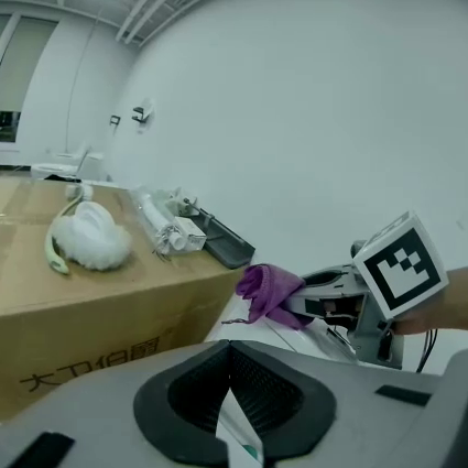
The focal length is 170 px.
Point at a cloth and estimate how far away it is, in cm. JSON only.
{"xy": [268, 292], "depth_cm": 19.4}
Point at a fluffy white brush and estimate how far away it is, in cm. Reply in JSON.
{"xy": [89, 237], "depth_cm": 22.9}
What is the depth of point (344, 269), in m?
0.193
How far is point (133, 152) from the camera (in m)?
1.102
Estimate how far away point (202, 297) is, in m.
0.425
